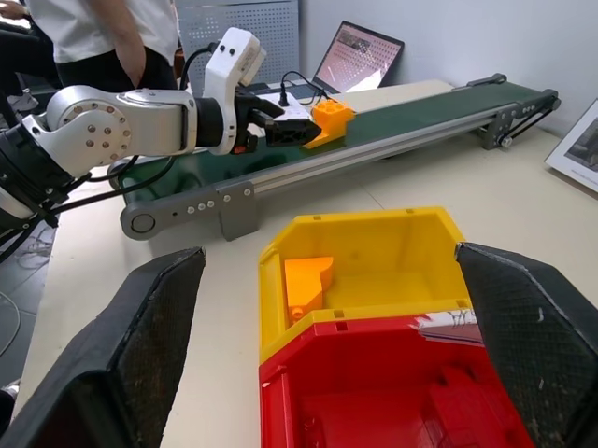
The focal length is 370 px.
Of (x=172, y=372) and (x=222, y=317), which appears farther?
(x=222, y=317)

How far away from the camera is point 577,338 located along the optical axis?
6.0cm

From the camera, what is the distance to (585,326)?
0.199 feet

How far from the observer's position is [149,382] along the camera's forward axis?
0.215ft

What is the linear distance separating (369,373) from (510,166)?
1.573 ft

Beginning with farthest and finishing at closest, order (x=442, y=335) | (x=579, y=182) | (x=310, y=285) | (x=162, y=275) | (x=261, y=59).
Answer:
(x=579, y=182), (x=261, y=59), (x=310, y=285), (x=442, y=335), (x=162, y=275)

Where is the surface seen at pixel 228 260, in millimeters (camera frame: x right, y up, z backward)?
(-73, -42, -413)

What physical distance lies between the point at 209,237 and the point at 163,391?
0.38 meters

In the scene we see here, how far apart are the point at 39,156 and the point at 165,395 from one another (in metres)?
0.30

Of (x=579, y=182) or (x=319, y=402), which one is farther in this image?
(x=579, y=182)

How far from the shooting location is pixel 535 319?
0.227 feet

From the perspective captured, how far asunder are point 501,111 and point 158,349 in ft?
2.17

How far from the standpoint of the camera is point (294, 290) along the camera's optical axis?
318 millimetres

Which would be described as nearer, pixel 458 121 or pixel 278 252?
pixel 278 252

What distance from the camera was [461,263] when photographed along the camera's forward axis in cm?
10.2

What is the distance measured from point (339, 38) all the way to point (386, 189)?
1.06 m

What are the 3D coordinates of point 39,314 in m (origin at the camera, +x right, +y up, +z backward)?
(-0.252, -0.090, -0.361)

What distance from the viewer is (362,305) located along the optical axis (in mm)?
361

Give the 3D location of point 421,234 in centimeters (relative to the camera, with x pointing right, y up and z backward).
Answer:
(12.5, -1.1, -35.9)

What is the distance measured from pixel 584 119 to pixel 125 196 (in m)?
0.64

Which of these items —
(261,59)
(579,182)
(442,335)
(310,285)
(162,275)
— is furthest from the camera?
(579,182)

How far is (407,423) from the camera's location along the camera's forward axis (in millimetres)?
263

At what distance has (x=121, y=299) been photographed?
69 millimetres
